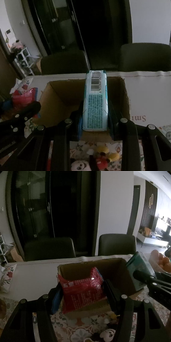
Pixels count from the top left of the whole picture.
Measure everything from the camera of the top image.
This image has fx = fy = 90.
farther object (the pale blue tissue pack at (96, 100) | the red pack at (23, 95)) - The red pack
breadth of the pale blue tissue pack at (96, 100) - 1.0 in
